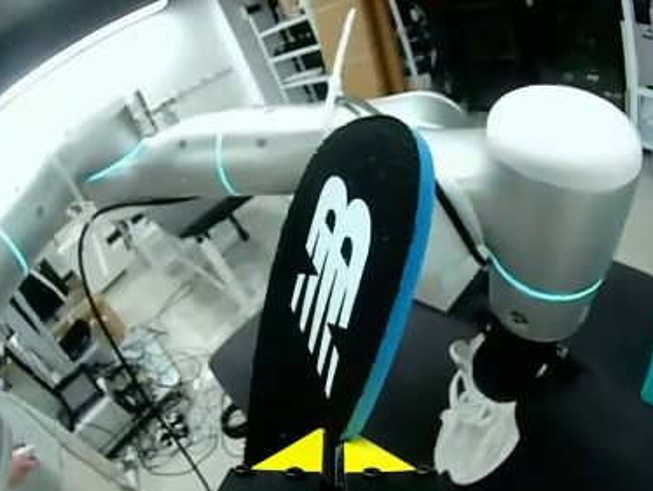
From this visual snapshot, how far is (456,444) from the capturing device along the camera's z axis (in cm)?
41.6

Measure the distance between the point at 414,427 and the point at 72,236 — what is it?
151.78 inches

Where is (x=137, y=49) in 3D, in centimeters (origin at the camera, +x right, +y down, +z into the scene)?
(-237.4, -257.7, 379.3)

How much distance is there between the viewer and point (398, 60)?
10.638ft

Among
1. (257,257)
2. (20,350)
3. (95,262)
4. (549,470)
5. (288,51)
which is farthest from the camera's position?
(288,51)

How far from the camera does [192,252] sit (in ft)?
9.189

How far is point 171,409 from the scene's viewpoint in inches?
68.09

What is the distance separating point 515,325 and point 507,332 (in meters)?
0.040

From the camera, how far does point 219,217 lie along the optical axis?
1.643m

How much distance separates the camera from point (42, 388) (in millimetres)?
1590

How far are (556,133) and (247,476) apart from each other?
0.197 metres

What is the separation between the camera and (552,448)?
0.401 metres

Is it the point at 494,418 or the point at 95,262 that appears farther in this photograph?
the point at 95,262

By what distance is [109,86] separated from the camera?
3.711m

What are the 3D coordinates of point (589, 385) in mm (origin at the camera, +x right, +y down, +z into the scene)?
(421, 206, 449)

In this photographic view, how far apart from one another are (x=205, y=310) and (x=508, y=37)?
164.28 inches

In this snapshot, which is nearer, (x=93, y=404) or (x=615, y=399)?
(x=615, y=399)

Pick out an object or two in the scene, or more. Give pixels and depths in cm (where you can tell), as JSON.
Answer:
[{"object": "insole", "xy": [343, 282]}, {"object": "shoe", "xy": [482, 414], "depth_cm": 41.4}]
